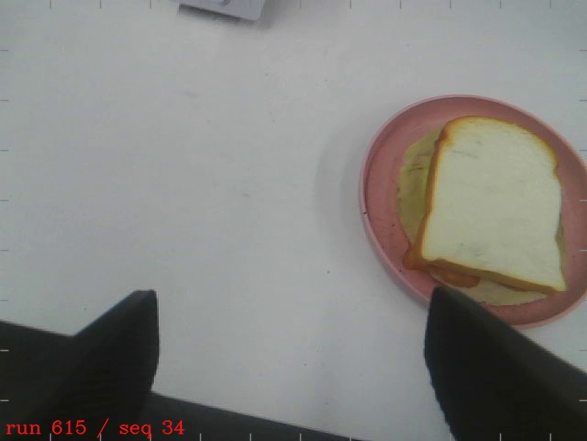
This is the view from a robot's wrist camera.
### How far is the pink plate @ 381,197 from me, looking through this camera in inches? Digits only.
15.4

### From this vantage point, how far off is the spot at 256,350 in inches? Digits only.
13.6

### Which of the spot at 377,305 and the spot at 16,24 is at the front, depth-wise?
spot at 377,305

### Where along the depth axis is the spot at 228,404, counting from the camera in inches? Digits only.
13.0

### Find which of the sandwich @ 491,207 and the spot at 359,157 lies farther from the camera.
spot at 359,157

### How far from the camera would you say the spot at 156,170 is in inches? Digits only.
15.7

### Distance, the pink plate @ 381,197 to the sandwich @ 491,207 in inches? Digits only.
3.4

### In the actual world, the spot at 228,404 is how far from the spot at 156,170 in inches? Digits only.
7.9

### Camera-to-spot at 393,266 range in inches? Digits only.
13.8

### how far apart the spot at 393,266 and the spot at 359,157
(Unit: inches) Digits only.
4.6

